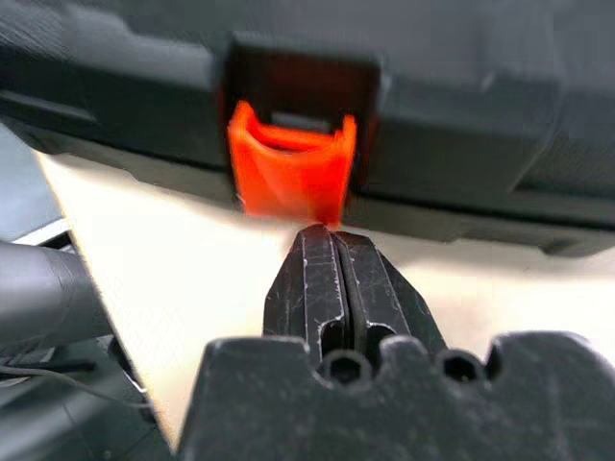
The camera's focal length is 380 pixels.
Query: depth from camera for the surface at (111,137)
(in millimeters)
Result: 107
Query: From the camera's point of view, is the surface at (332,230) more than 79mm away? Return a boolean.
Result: true
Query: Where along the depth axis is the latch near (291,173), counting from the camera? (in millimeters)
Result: 80
